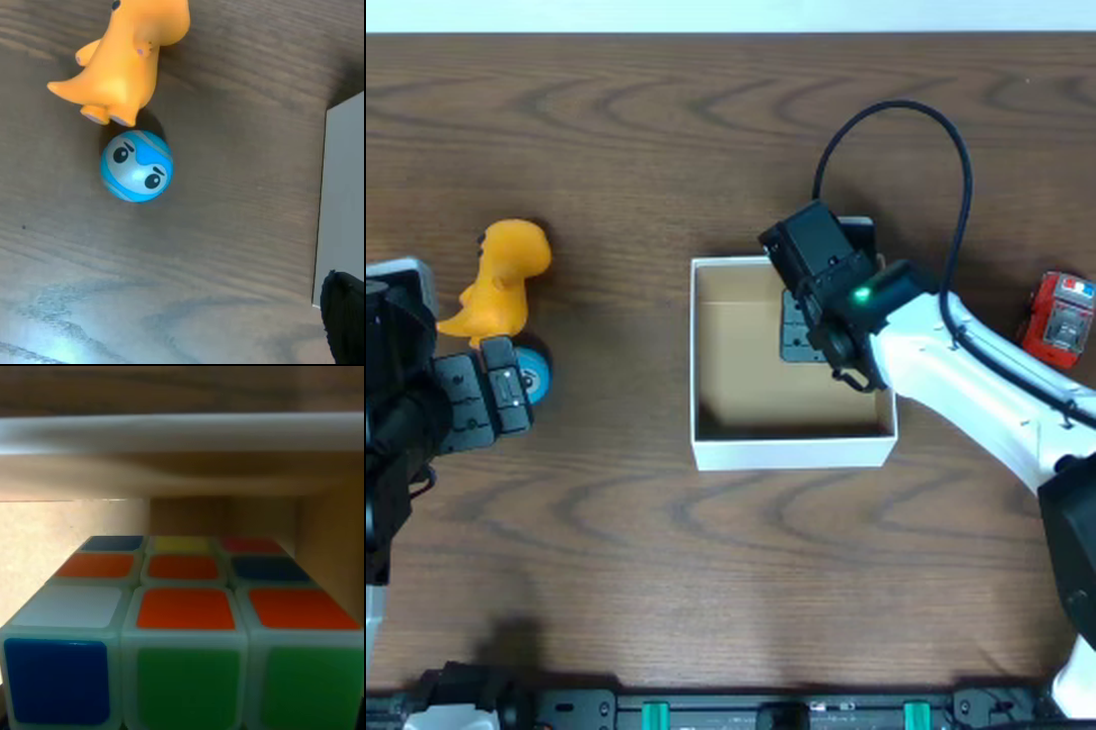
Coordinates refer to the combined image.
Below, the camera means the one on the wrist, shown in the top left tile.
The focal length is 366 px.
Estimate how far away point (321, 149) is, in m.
0.351
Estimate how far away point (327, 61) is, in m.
0.367
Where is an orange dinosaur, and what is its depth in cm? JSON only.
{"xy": [121, 51], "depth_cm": 28.4}
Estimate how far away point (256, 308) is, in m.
0.322
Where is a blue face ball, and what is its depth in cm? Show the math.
Location: (138, 168)
Edge pixels: (100, 165), (173, 165)
Size in the image = 173 − 100 = 73 px
Real size ≈ 5.6 cm
Distance from the camera = focal length × real size ÷ size in the image = 366 × 5.6 ÷ 73 = 28.1 cm
